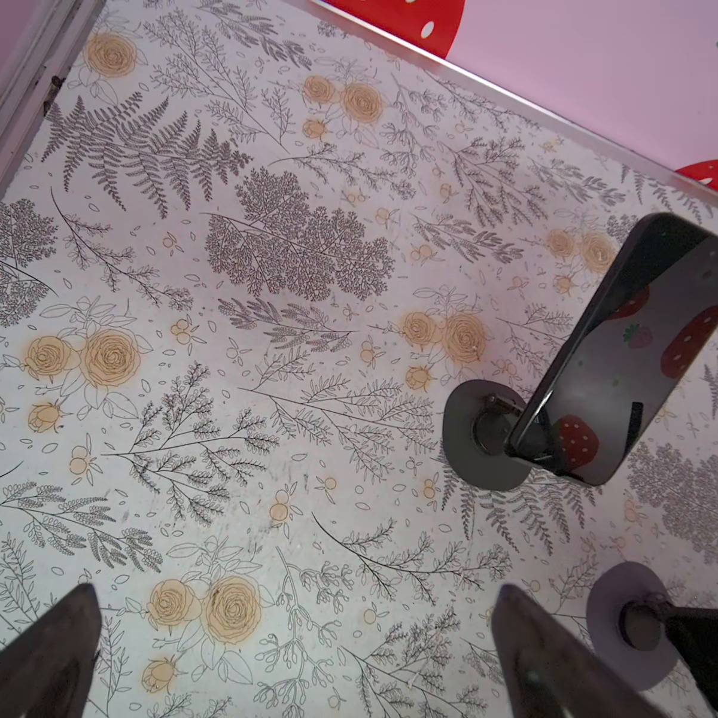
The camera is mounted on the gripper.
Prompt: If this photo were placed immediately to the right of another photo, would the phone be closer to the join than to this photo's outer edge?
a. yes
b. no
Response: b

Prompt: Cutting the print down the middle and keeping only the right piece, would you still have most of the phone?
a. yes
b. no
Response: a

